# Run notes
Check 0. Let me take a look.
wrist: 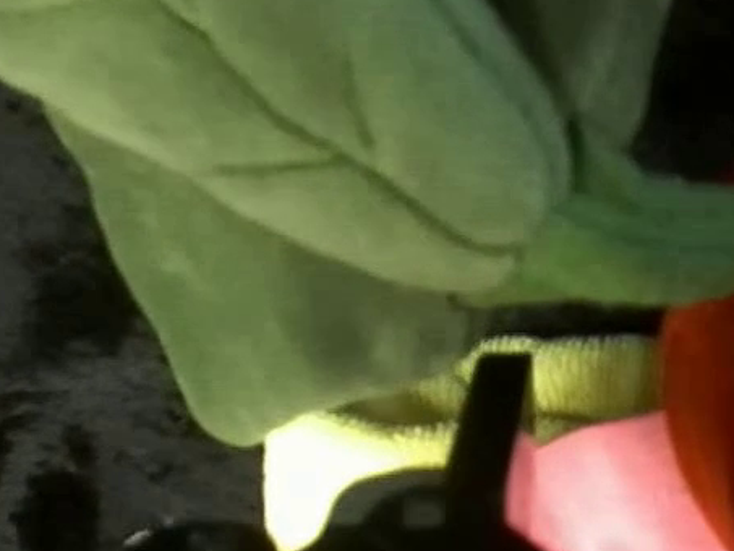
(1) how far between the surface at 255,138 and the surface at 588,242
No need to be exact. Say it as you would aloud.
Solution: Three centimetres.
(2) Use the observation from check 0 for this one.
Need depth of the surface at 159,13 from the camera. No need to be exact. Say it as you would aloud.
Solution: Eleven centimetres.
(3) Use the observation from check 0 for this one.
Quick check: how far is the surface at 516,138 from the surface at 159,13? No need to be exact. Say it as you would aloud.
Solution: Three centimetres.
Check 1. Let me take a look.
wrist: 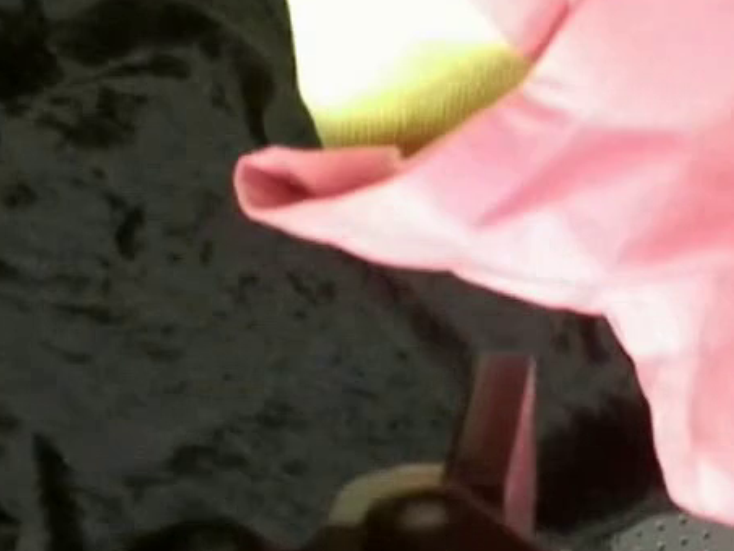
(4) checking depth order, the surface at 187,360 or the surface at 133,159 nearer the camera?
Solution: The surface at 133,159.
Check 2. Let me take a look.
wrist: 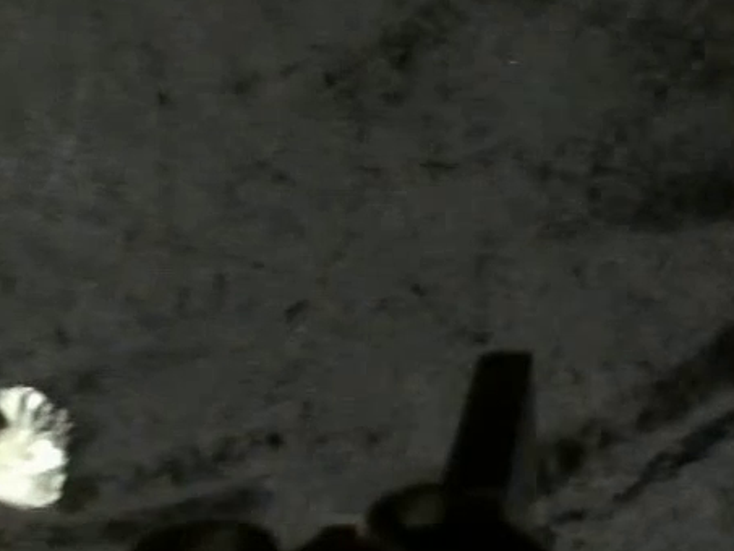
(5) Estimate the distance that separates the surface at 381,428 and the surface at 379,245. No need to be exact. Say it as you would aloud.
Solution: Five centimetres.
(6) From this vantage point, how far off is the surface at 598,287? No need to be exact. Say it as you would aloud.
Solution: Twenty-eight centimetres.
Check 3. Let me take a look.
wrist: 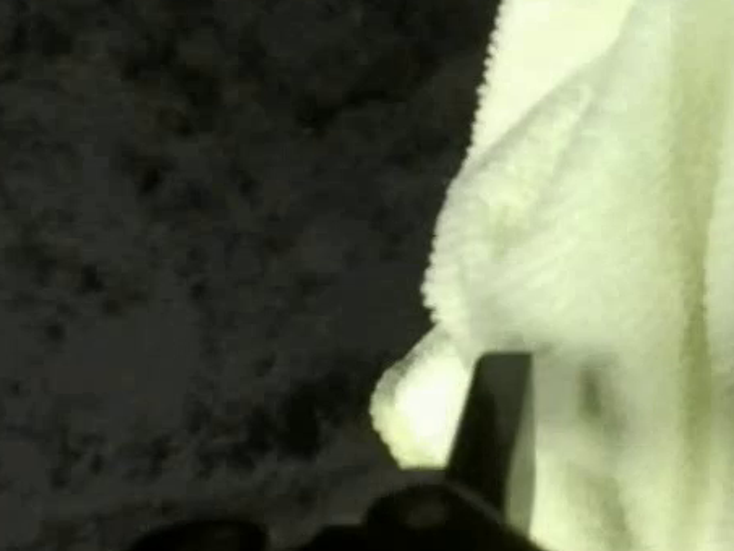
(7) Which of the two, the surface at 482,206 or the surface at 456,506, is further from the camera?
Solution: The surface at 482,206.
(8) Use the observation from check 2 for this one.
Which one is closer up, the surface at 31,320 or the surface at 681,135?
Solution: The surface at 681,135.
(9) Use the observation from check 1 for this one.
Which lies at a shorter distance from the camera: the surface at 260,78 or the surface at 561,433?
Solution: The surface at 260,78.
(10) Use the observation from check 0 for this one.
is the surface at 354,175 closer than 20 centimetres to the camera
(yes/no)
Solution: Yes.
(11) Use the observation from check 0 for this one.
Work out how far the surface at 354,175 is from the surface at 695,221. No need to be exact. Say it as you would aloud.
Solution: Three centimetres.
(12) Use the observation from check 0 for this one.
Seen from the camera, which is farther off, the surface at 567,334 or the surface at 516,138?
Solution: The surface at 567,334.
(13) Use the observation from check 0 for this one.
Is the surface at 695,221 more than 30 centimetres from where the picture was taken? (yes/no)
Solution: No.
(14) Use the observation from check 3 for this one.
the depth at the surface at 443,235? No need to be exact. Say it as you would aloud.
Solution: Eighteen centimetres.
